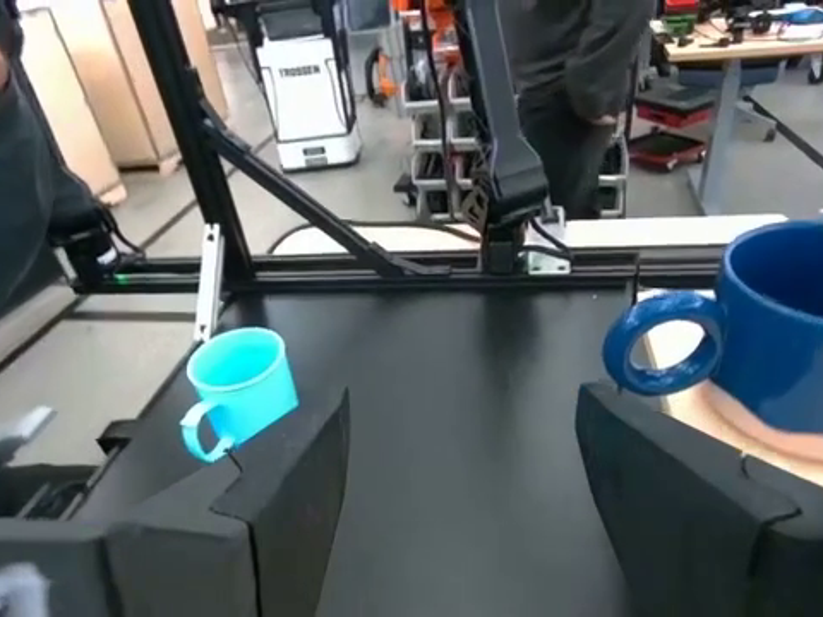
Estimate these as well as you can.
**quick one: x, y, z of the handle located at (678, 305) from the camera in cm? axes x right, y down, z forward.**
(13.3, -0.4, 27.2)

